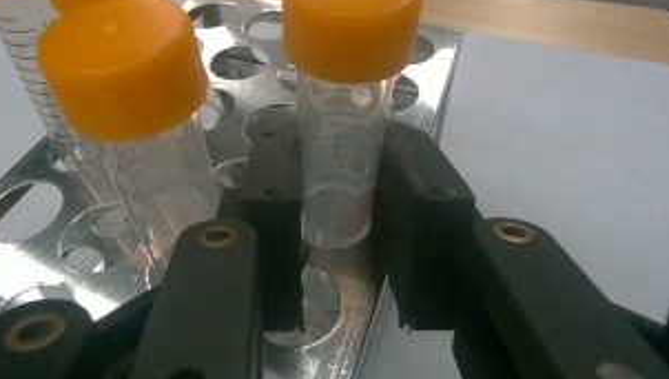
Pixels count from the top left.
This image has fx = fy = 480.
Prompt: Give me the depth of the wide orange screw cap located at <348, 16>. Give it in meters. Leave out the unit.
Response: 0.060

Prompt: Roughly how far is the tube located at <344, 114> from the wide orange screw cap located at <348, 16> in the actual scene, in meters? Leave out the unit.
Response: 0.017

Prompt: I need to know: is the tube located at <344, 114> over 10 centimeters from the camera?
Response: No.

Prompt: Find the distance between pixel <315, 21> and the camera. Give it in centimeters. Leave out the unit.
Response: 6.2

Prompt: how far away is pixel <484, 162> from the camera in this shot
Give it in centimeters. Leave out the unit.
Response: 22.6

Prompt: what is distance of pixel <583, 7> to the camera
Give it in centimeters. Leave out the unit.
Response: 34.6

